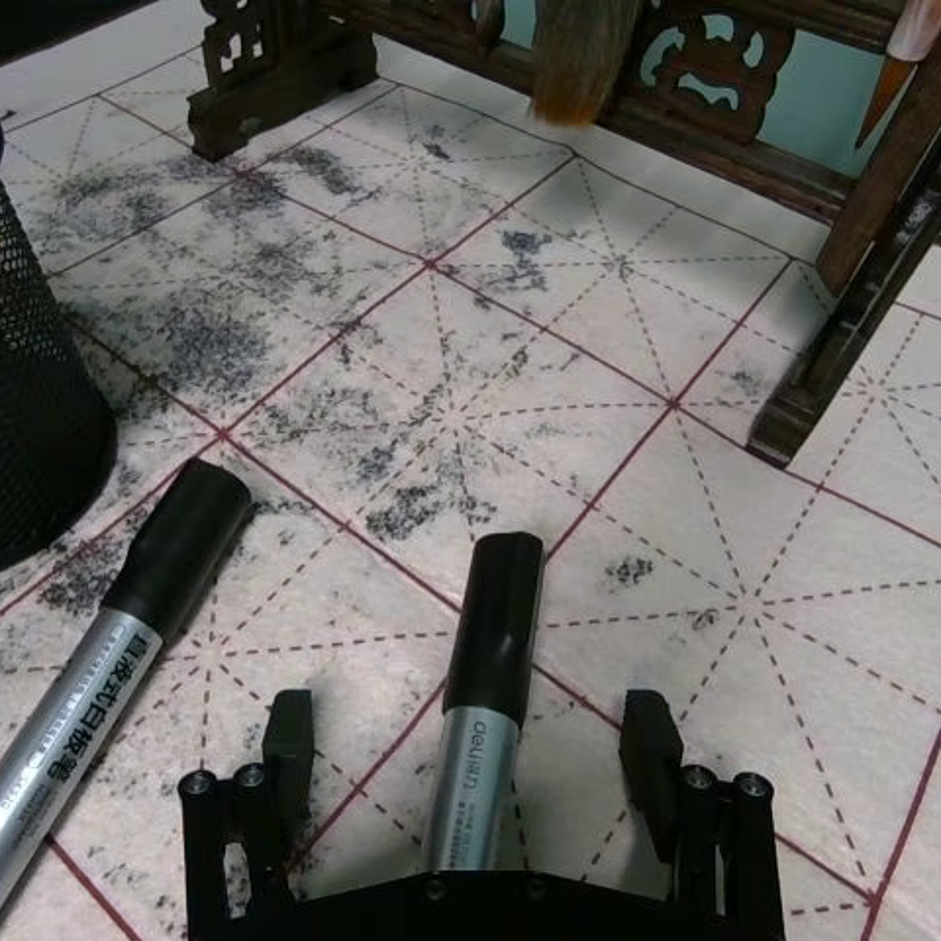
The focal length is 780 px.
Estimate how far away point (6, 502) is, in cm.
19.1
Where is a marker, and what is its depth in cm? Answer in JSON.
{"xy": [183, 544], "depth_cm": 19.0}
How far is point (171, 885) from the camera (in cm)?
15.9
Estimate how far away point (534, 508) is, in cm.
21.8
